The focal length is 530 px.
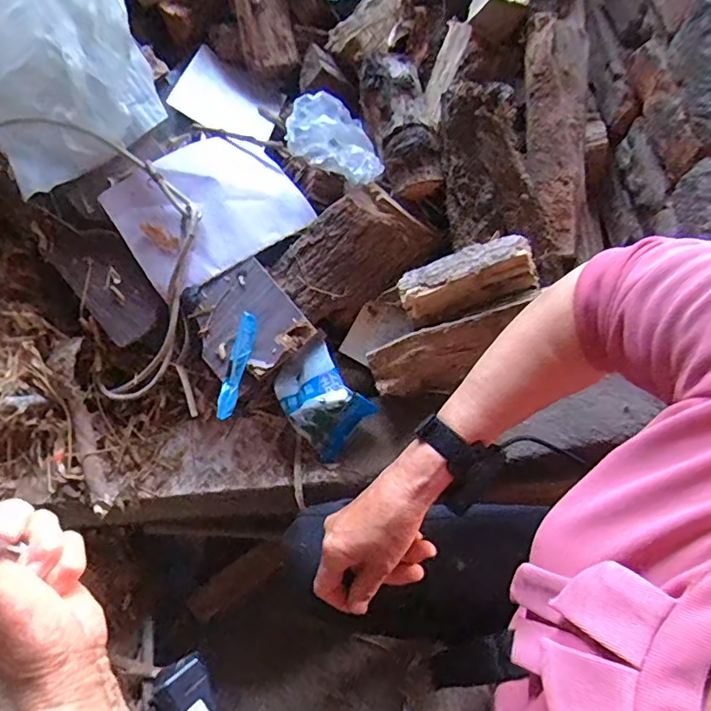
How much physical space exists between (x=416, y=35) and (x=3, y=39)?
0.462 meters

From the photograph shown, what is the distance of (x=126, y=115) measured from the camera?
22.04 inches

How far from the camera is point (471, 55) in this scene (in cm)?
61.0

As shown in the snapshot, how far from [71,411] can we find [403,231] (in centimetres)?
44.2

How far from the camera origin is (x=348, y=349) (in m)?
0.673

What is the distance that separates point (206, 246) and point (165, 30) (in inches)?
13.53

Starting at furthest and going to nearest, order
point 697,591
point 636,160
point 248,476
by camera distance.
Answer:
point 248,476
point 636,160
point 697,591

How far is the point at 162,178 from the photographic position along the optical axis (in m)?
0.580

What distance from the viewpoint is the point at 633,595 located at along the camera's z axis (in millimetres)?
234

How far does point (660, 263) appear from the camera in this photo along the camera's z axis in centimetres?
34.0

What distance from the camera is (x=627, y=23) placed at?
1.893 ft

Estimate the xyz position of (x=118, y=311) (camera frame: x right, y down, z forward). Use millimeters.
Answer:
(-271, -50, 609)

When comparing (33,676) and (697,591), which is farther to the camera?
(33,676)

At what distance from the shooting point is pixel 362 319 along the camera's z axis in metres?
0.662

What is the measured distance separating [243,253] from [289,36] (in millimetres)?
299

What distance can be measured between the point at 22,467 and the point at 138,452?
132mm

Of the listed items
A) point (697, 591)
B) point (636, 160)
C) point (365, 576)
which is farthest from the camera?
point (636, 160)

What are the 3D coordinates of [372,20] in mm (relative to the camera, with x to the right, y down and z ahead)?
(20, -398, 632)

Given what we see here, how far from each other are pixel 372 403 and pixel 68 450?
1.185ft

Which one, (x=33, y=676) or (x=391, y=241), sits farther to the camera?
(x=391, y=241)

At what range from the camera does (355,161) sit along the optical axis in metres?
0.585

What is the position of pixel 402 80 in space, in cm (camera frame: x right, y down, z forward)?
(5.4, -31.4, 60.7)

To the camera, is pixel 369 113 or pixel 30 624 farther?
pixel 369 113
